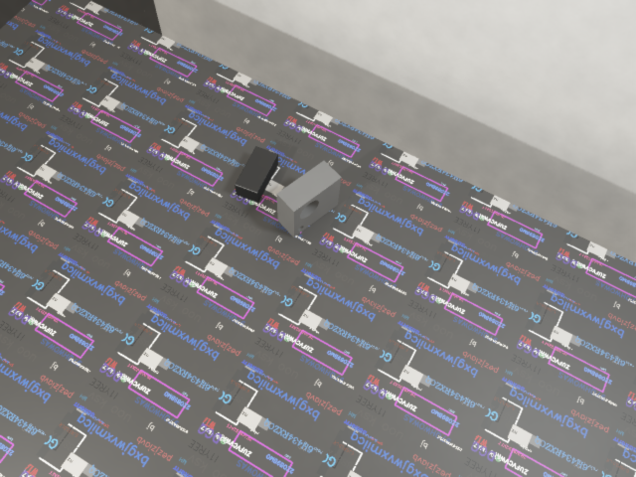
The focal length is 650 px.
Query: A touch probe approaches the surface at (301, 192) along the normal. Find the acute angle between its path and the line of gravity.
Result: About 0°.
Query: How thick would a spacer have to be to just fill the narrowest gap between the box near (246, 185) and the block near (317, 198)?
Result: About 5.1 centimeters.
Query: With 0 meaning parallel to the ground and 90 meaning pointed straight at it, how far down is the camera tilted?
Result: About 63°.
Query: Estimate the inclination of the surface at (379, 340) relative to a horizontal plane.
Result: About 0°.
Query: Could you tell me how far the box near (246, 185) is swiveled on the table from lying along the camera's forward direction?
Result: About 18°.
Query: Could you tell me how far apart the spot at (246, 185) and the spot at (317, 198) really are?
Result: About 14.2 centimeters.
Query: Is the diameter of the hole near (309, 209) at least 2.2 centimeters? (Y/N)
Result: Y.
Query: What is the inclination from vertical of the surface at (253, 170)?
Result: About 90°.
